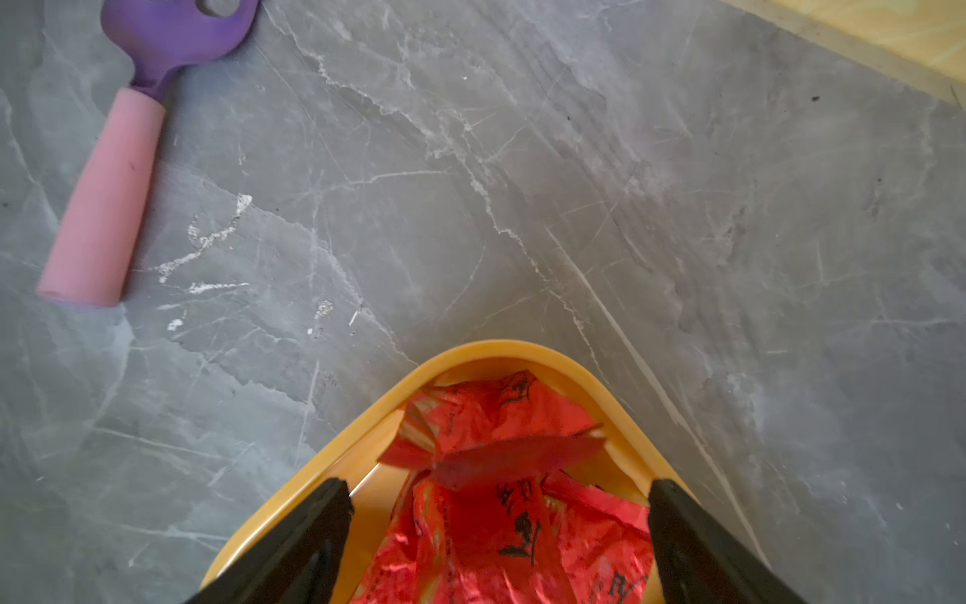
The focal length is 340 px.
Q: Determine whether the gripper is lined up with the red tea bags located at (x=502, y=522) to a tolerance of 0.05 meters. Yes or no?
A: Yes
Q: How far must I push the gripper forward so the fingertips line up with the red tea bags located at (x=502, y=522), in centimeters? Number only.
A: 1.3
